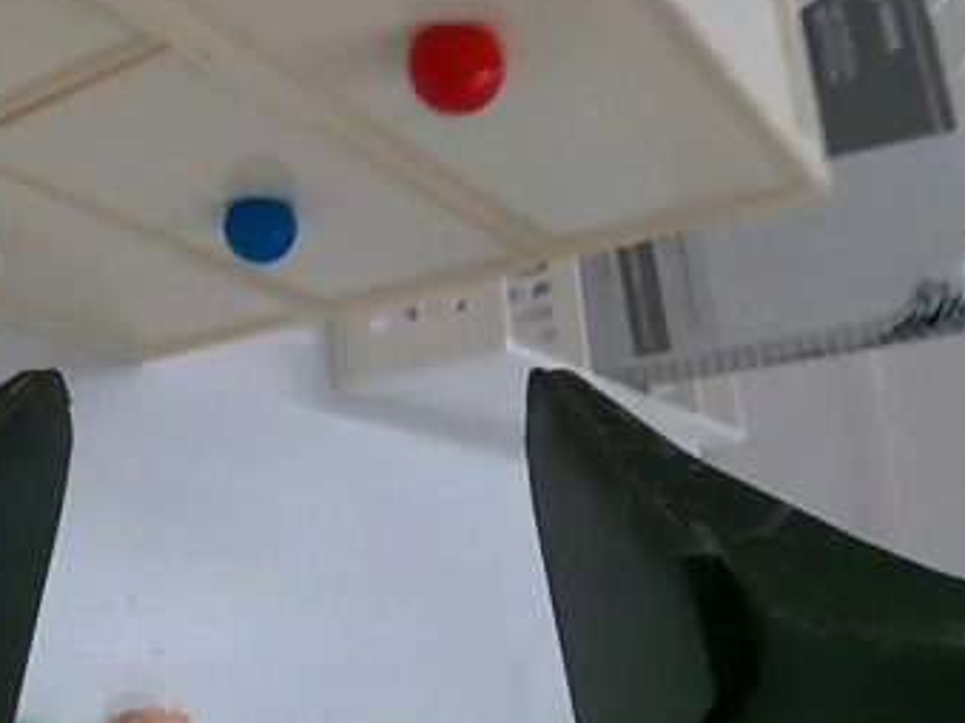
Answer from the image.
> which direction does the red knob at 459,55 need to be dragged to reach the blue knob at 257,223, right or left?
left
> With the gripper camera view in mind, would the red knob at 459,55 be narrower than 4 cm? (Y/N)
Y.
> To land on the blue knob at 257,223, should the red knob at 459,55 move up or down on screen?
down
